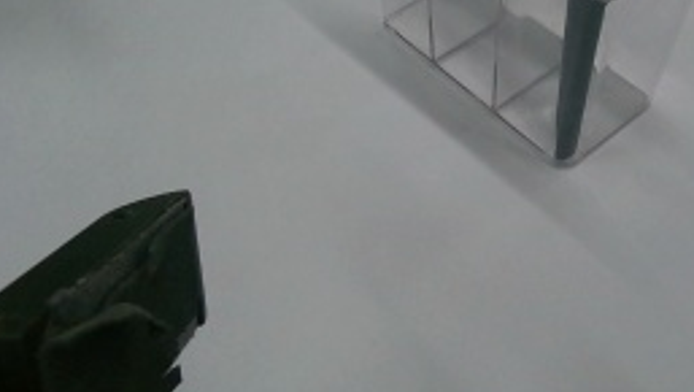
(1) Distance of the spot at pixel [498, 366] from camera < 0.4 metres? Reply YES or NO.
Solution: YES
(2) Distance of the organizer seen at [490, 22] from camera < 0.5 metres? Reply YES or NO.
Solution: YES
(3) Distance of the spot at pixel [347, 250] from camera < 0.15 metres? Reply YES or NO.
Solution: NO
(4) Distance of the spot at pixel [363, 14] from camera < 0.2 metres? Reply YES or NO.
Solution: NO
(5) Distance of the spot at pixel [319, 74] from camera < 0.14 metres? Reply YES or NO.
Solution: NO
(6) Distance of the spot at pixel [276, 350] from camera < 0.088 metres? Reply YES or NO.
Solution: NO
